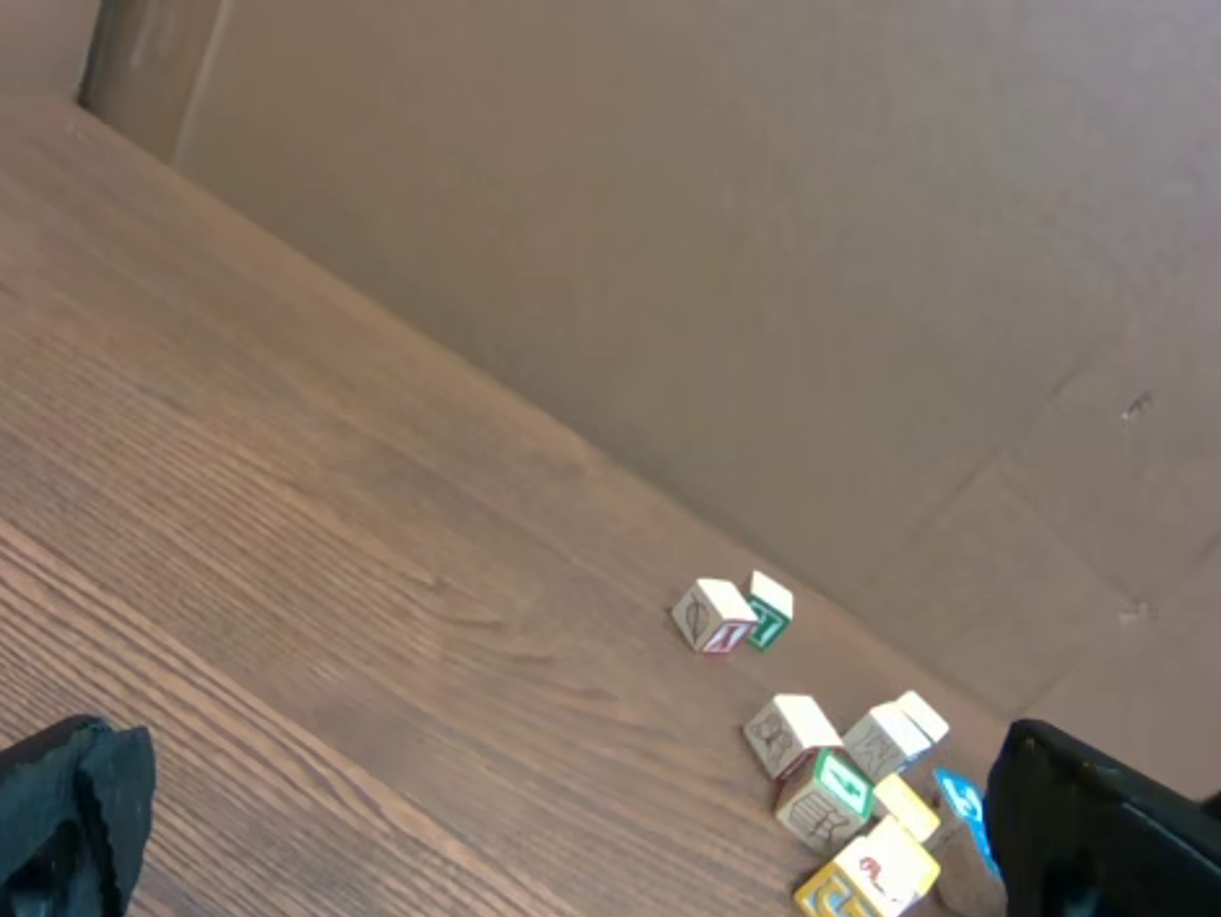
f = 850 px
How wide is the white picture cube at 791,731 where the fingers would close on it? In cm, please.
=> 3.8 centimeters
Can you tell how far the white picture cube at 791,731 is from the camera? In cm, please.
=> 41.1 centimeters
